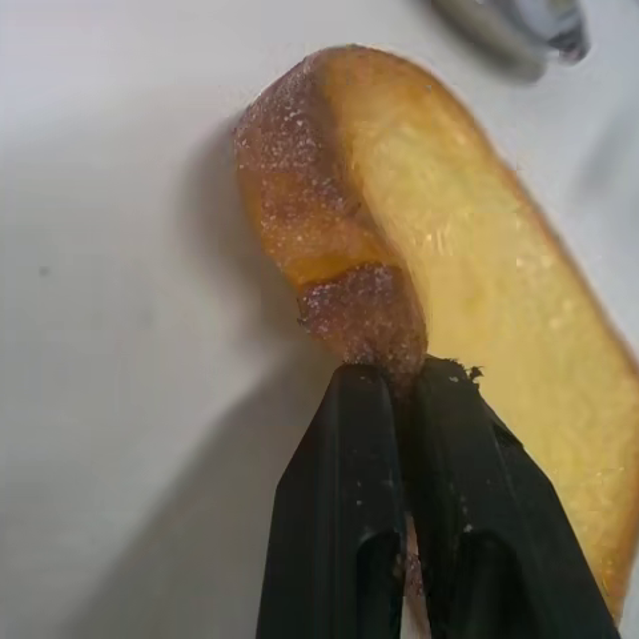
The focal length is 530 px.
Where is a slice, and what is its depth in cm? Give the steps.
Location: (413, 245)
Edge pixels: (283, 75), (632, 558)
Size in the image = sqrt((632 - 283)^2 + (558 - 75)^2) = 596 px
Real size ≈ 13.6 cm
Depth = focal length * real size / size in the image = 530 * 13.6 / 596 = 12.1 cm
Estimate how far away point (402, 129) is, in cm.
12.3
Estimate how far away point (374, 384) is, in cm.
8.4
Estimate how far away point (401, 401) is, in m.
0.086
